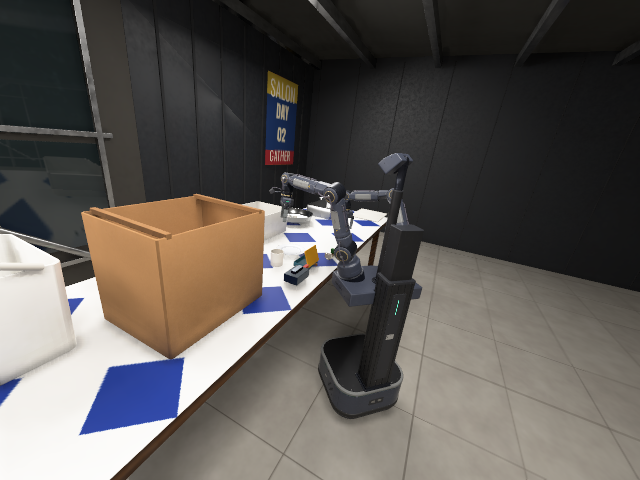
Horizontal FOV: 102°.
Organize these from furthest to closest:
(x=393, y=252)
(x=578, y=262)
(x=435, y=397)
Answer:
(x=578, y=262) > (x=435, y=397) > (x=393, y=252)

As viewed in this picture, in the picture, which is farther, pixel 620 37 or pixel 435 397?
pixel 620 37

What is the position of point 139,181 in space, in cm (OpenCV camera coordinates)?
(-189.7, -61.5, 271.4)

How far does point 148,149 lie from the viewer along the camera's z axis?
8.900ft

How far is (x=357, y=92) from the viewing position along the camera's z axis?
488.8cm

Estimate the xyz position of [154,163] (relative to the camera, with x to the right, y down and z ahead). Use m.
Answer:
(-1.795, -0.830, 2.802)

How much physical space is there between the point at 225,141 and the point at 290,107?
168.1 centimetres

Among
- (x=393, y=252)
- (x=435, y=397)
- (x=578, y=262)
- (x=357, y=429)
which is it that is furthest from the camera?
(x=578, y=262)

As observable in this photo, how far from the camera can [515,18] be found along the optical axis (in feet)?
9.488

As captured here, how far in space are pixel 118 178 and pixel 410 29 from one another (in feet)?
12.960

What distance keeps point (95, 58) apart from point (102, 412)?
2780 mm

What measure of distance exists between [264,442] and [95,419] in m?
1.004

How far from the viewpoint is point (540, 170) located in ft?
13.196

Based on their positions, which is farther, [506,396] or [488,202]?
[488,202]

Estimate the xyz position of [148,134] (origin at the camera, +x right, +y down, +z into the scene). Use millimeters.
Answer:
(-1778, -1094, 2677)

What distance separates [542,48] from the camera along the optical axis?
139.21 inches

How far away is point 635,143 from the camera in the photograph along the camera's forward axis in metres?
3.512

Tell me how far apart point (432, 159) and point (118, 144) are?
4527 millimetres

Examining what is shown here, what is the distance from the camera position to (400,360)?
6.907ft

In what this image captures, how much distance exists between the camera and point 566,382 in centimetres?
207.0

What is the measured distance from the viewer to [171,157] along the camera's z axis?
9.695ft

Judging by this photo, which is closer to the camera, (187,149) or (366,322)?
(366,322)

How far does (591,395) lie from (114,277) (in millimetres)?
3184
